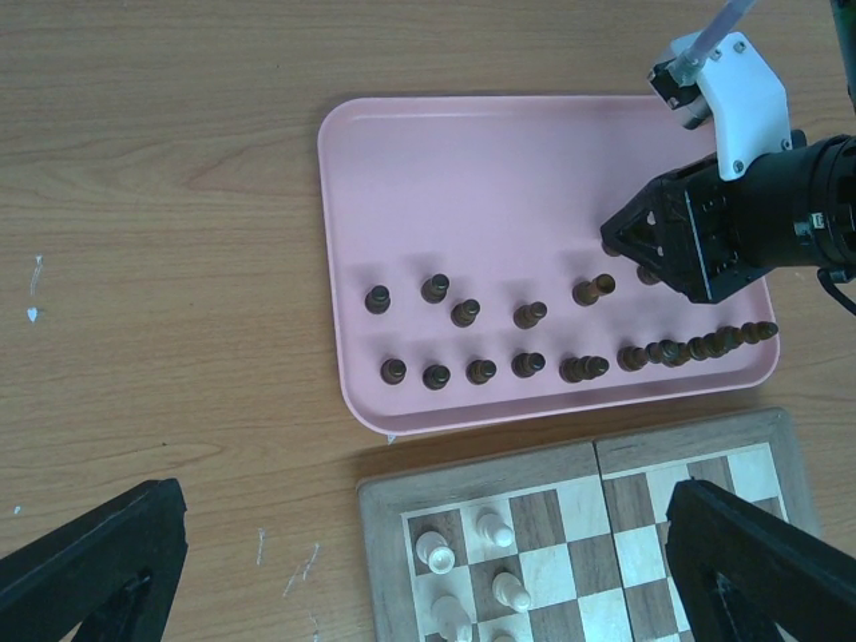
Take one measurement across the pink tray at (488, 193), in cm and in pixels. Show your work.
Actual size ≈ 22.1 cm
Edges: (533, 97), (564, 411)
Apparent size = √((564 − 533)² + (411 − 97)²) = 316 px
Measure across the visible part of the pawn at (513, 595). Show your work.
Actual size ≈ 2.3 cm
Edges: (496, 578), (528, 610)
Apparent size = √((528 − 496)² + (610 − 578)²) = 45 px
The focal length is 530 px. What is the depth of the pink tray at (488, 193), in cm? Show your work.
Depth = focal length × actual size ÷ apparent size = 530 × 22.1 ÷ 316 = 37.1 cm
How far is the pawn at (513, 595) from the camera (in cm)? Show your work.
Depth = focal length × actual size ÷ apparent size = 530 × 2.3 ÷ 45 = 27.1 cm
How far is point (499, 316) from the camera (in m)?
0.343
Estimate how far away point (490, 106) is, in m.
0.367
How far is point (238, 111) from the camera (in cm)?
34.0
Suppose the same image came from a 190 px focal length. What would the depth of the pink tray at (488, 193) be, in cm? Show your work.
Depth = focal length × actual size ÷ apparent size = 190 × 22.1 ÷ 316 = 13.3 cm
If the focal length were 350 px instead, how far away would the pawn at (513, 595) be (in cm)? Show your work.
Depth = focal length × actual size ÷ apparent size = 350 × 2.3 ÷ 45 = 17.9 cm
